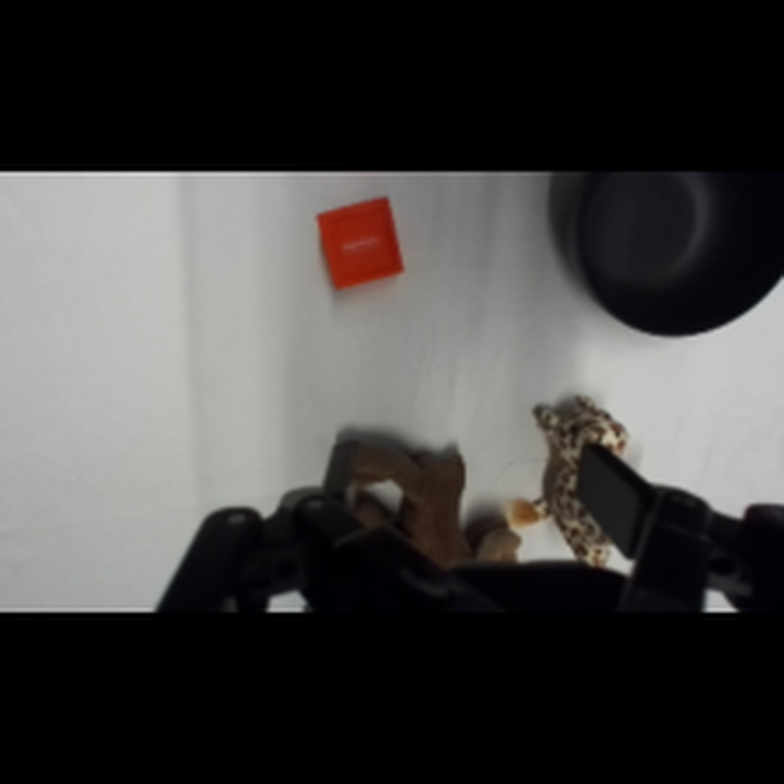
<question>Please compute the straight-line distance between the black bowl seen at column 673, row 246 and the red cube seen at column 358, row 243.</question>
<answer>27.7 cm</answer>
